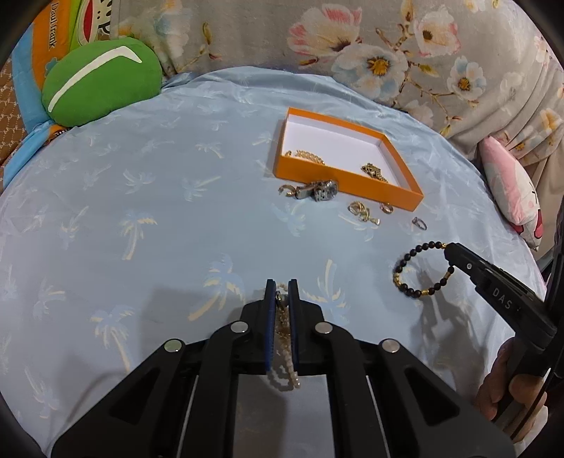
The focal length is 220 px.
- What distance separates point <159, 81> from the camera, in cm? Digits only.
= 42.3
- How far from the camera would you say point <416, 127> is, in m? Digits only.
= 0.509
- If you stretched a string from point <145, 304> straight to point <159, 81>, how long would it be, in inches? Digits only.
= 23.6
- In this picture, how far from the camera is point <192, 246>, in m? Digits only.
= 0.171
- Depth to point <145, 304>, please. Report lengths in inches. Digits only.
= 5.1
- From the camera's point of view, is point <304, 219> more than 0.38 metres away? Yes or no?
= No.
